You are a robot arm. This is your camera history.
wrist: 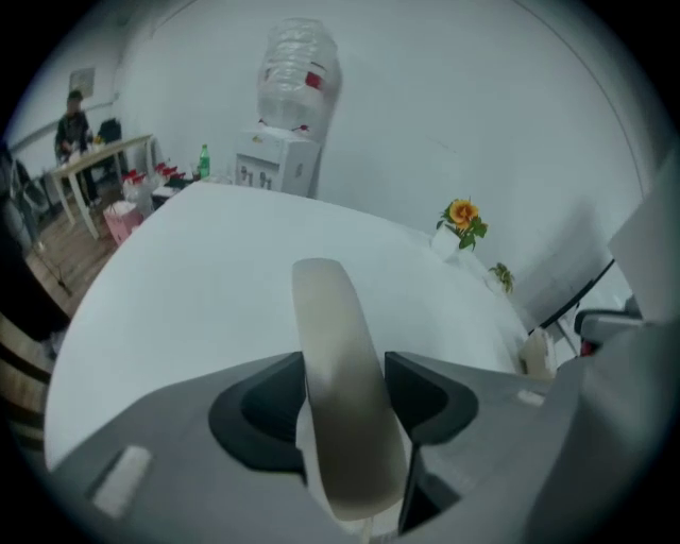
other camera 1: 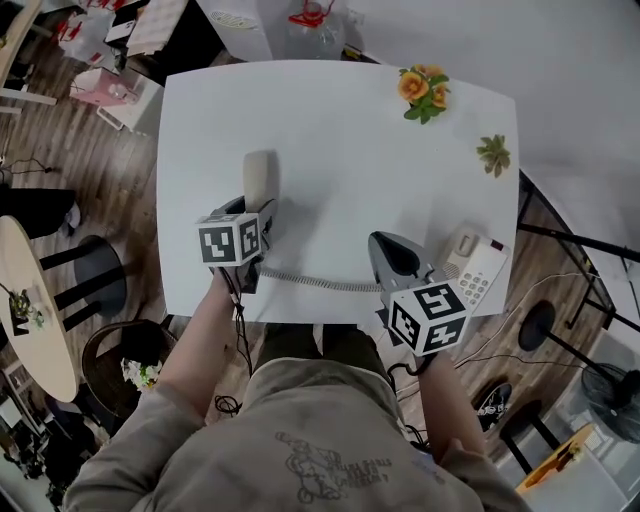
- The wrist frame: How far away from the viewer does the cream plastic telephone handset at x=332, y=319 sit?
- Approximately 4.0 inches
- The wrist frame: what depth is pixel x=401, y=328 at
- Approximately 7.0 inches
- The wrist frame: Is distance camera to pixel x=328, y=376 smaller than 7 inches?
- Yes
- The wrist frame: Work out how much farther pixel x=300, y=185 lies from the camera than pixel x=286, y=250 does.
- Approximately 20.1 inches
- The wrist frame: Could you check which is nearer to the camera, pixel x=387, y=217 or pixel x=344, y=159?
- Pixel x=344, y=159
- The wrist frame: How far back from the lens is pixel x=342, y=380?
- Approximately 3.3 inches
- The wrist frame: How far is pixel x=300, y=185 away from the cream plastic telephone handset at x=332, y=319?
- Approximately 30.9 inches
